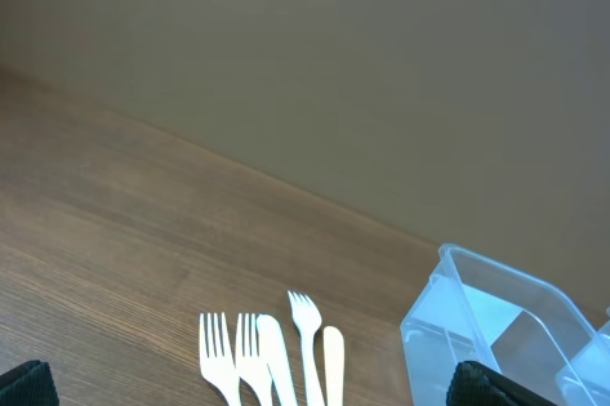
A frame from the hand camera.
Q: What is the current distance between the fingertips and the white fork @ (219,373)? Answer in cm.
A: 22.1 cm
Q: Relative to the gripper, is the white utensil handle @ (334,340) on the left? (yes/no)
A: No
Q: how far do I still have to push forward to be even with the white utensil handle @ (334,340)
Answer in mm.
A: 218 mm
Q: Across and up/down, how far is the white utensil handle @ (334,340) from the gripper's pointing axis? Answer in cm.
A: 6.9 cm to the right; 17.5 cm down
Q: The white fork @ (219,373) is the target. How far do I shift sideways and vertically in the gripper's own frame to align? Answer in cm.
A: 2.6 cm to the left; 15.3 cm down
